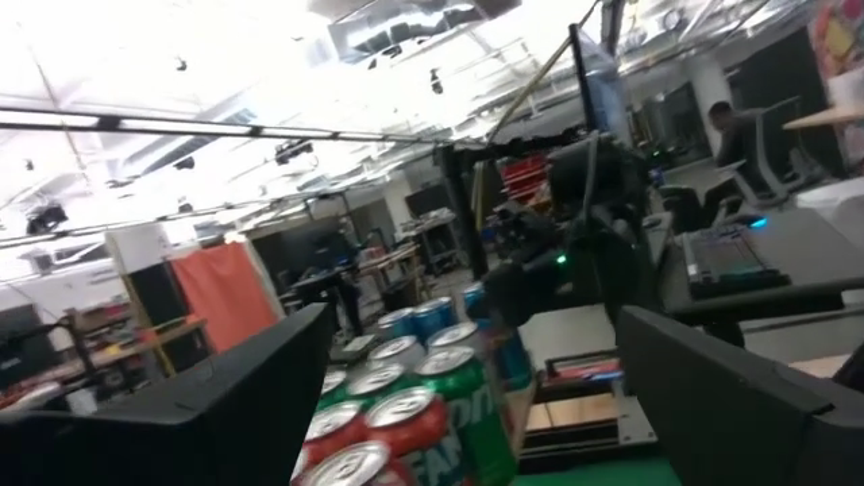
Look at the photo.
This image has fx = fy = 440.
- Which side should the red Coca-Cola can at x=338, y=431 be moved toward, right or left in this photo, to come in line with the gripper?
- right
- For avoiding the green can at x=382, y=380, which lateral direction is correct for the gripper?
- right
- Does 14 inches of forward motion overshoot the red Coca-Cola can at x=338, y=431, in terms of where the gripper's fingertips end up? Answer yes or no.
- yes
